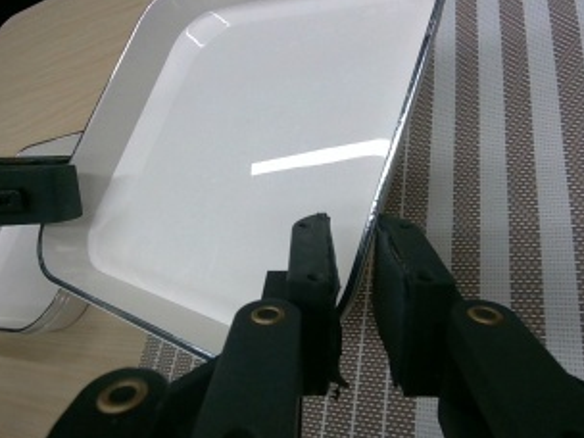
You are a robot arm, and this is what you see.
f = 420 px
The point at column 431, row 404: less than 0.4 m from camera? (yes/no)
yes
Check whether the distance from the camera to the point at column 70, row 91 is below 0.2 m. (yes/no)
no
How far is the point at column 89, row 193 from where the picture was taken?
0.196 m
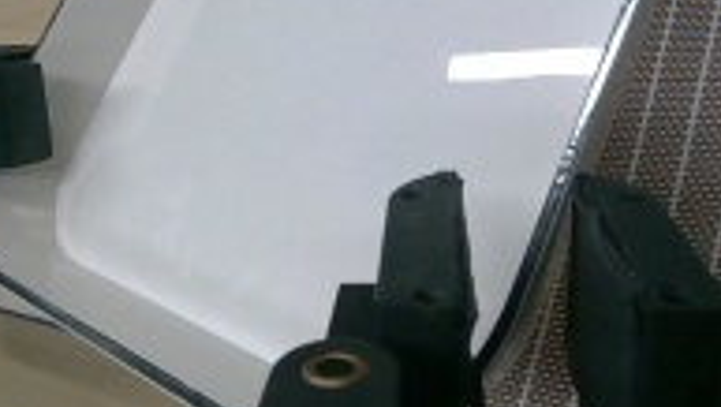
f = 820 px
The point at column 659, row 225: less than 0.06 m from camera? (yes/no)
no
Check whether the distance from the camera to the point at column 562, row 345 is below 0.1 m. (yes/no)
no
How far is the point at column 558, row 151 from where the picture was taken?
0.128 m
